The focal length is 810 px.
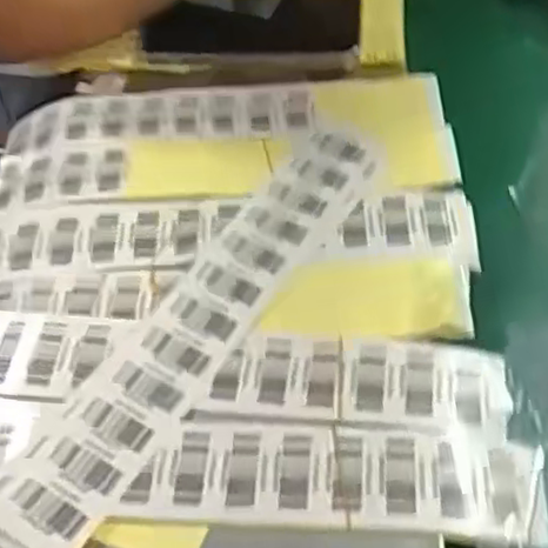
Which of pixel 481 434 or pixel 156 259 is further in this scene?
pixel 156 259

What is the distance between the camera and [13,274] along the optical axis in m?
0.48

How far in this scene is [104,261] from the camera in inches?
19.13

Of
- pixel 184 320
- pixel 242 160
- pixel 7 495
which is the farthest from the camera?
pixel 242 160

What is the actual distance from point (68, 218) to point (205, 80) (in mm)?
147

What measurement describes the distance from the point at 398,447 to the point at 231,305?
4.84 inches

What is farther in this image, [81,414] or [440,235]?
[440,235]

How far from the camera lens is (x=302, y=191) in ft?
1.64

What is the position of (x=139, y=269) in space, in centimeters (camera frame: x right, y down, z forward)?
(-7.9, -0.3, 47.9)

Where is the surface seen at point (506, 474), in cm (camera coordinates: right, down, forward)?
(11.3, 9.8, 39.2)

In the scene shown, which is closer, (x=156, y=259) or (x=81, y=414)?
(x=81, y=414)

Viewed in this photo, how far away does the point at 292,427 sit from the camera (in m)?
0.41

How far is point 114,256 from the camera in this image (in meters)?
0.49

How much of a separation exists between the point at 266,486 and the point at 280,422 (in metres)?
0.04

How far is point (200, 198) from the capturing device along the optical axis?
1.666 ft

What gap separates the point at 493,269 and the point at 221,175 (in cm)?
18.9

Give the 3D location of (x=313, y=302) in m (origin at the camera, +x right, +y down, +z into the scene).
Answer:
(0.022, 0.016, 0.450)

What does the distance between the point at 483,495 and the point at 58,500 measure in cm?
20.4

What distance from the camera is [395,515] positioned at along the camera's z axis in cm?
37.5

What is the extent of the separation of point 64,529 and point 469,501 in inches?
7.51

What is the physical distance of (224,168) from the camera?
1.713 ft

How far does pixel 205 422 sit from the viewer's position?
41.7cm

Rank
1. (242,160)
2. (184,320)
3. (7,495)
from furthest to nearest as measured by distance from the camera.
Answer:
(242,160) > (184,320) > (7,495)
